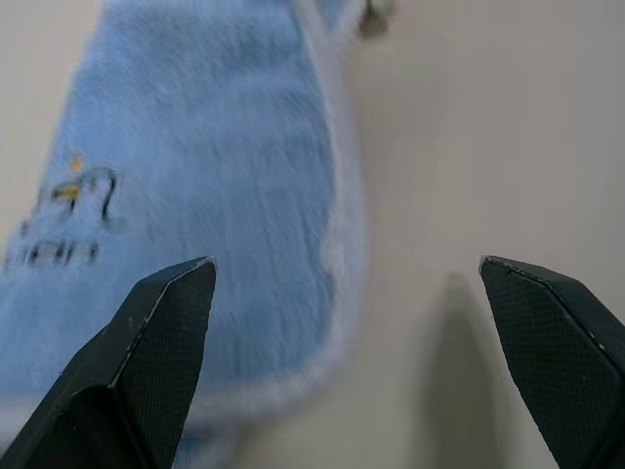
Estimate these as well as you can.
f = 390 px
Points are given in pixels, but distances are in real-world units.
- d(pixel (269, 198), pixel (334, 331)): 43 mm.
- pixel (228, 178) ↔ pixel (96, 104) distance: 76 mm.
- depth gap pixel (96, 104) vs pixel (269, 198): 38 mm.
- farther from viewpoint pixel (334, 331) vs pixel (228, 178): Pixel (228, 178).
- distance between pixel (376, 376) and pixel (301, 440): 24 mm.
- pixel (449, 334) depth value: 102 mm.
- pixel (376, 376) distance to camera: 97 mm.
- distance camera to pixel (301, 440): 91 mm.
